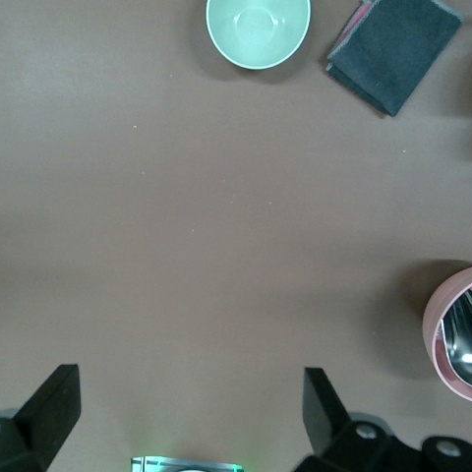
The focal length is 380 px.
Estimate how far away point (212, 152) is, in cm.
52.0
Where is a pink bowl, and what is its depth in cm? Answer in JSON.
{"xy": [465, 279], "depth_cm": 48.3}
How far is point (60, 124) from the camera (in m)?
0.52
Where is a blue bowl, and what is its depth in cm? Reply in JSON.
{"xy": [255, 33], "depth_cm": 47.2}
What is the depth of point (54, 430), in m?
0.13
